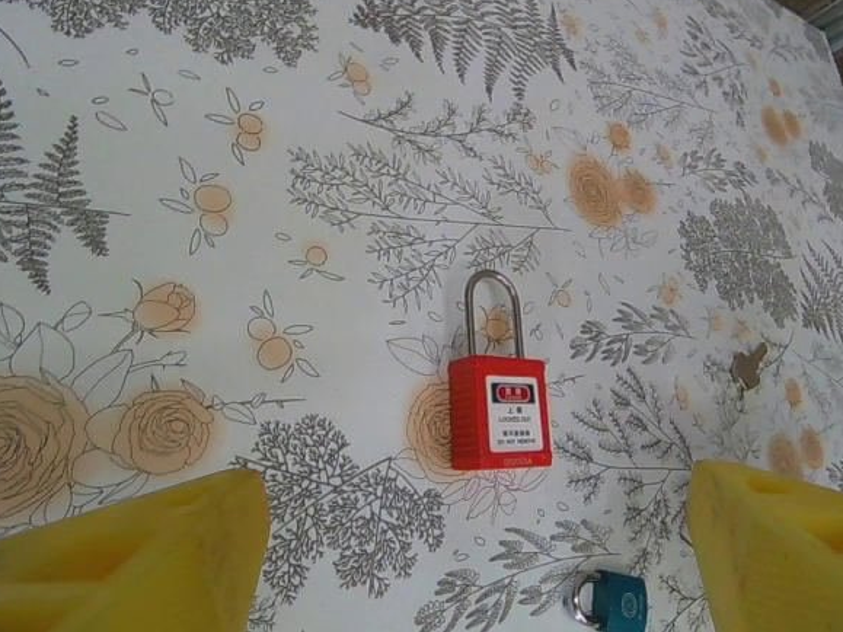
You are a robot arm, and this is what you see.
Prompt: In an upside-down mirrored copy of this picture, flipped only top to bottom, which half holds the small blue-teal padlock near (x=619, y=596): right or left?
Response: right

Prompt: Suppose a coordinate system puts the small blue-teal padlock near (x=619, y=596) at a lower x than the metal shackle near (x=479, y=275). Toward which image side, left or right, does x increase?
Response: left

